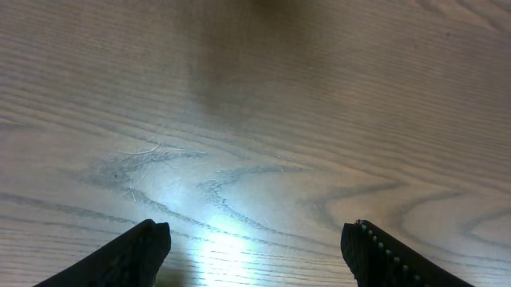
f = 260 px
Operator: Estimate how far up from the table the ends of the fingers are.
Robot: 159 mm.
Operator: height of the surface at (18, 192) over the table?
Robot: 0 mm.
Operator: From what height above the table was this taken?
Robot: 247 mm.
